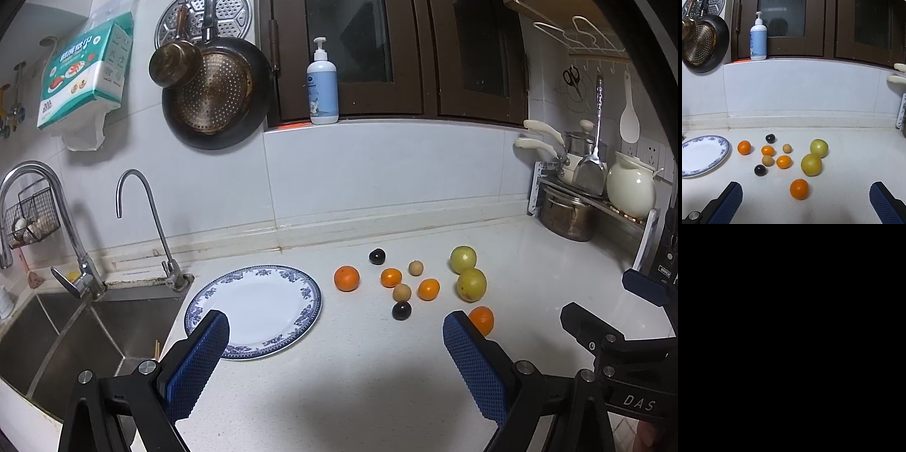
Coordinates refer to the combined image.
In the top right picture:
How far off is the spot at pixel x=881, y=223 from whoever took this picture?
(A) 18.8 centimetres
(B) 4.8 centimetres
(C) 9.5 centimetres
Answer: (A) 18.8 centimetres
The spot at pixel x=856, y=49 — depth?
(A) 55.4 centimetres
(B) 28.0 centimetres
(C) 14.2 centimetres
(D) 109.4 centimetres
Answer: (A) 55.4 centimetres
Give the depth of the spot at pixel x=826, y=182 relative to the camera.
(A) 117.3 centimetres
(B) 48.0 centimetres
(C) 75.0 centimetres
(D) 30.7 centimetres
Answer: (D) 30.7 centimetres
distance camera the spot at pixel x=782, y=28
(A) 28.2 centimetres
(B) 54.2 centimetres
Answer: (B) 54.2 centimetres
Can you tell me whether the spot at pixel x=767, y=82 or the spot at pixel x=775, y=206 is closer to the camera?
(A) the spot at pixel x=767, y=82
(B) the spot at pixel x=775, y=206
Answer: (B) the spot at pixel x=775, y=206
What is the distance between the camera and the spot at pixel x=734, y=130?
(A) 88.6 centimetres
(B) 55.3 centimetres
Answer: (B) 55.3 centimetres
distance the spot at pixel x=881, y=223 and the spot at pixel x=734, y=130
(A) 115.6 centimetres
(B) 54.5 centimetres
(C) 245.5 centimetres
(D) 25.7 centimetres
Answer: (B) 54.5 centimetres
